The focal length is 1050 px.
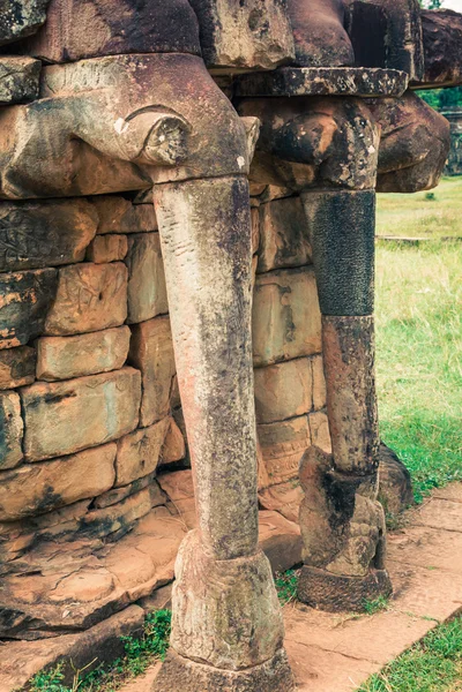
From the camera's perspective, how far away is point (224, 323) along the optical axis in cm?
383

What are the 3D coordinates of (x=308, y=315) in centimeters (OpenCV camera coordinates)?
(46, -18, 622)

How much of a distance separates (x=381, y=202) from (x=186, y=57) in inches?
556

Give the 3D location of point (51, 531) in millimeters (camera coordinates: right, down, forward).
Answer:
(-824, 850, 4816)

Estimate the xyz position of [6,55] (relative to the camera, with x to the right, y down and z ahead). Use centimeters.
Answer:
(-87, -112, 404)

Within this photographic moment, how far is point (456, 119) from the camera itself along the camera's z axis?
18953 millimetres

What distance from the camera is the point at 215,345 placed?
3.81m

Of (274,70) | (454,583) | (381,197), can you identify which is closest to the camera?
(274,70)

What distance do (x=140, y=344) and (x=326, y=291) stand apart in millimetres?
939

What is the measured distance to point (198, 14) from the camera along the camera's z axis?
160 inches

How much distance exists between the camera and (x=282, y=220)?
6.01 metres

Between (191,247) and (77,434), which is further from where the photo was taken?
(77,434)

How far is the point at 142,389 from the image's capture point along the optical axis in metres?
5.11

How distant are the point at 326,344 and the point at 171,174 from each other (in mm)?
1453

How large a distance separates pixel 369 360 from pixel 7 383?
5.40 feet

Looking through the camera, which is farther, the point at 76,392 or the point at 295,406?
the point at 295,406

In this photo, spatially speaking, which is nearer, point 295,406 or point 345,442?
point 345,442

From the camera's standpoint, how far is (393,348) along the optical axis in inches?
399

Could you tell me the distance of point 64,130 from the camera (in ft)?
13.3

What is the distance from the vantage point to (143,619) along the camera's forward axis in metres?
4.67

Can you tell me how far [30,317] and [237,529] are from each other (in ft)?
4.45

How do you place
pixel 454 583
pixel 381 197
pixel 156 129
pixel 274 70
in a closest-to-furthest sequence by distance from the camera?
pixel 156 129 → pixel 274 70 → pixel 454 583 → pixel 381 197

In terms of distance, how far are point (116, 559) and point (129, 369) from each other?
0.90 metres
